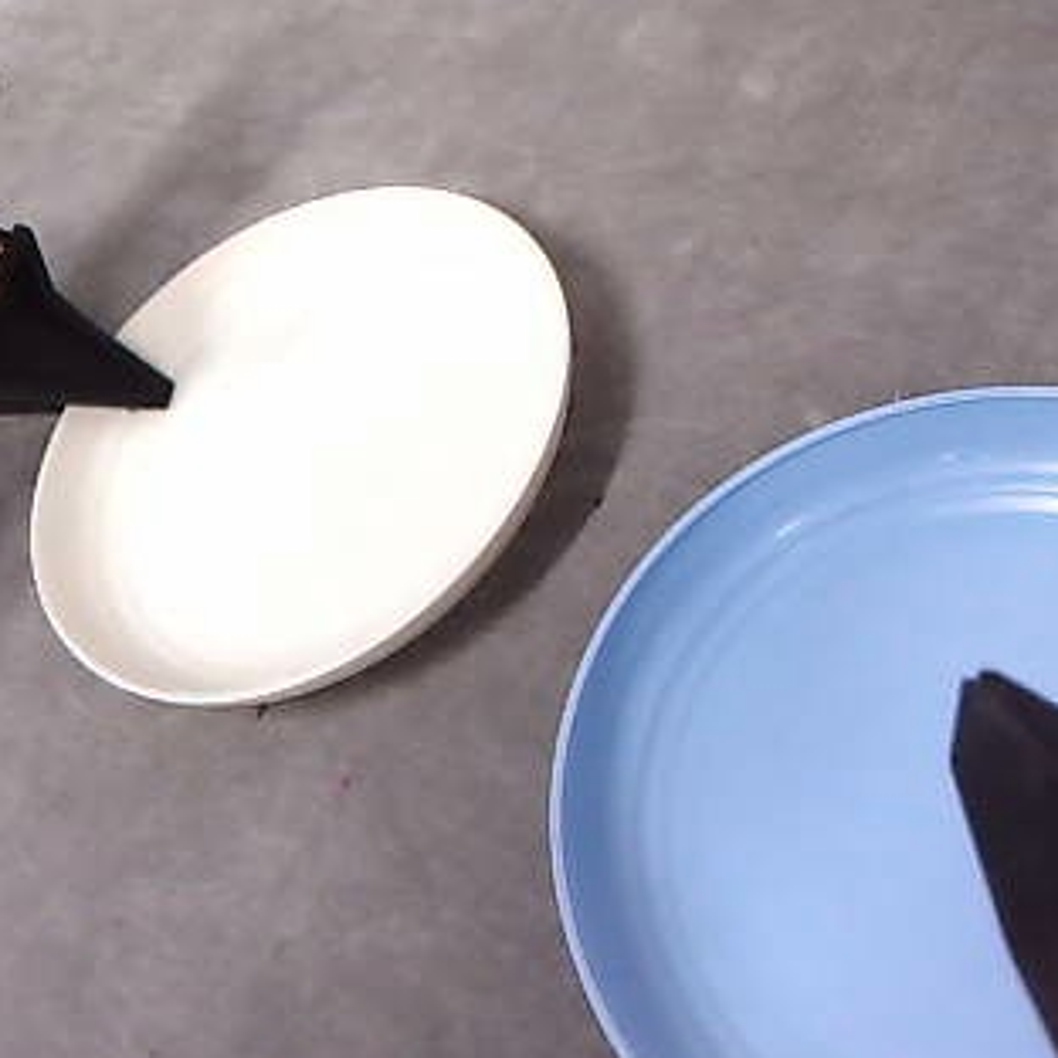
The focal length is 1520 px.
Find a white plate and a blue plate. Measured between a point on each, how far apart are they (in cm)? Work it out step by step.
White plate: at (249, 540), depth ~ 49.6 cm
Blue plate: at (768, 886), depth ~ 35.8 cm
Difference in the image plane ~ 14.9 cm
Depth difference = 49.6 - 35.8 = 13.8 cm
Straight-line distance = sqrt(difference in the image plane**2 + depth difference**2) = sqrt(14.9**2 + 13.8**2) = 20.3 cm
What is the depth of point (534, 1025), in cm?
37.1
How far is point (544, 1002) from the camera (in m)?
0.373
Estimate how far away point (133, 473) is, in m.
0.535
